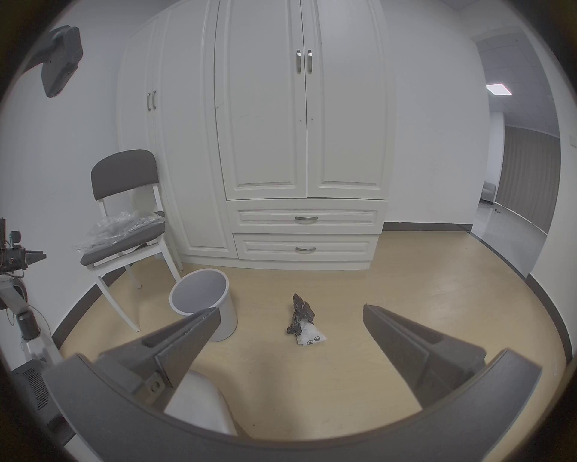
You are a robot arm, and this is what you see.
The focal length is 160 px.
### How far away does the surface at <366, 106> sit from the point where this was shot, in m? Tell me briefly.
It's about 0.498 meters away.

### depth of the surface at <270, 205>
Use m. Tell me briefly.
Looks like 0.735 meters.

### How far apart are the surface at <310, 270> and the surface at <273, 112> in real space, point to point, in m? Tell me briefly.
approx 0.840 meters

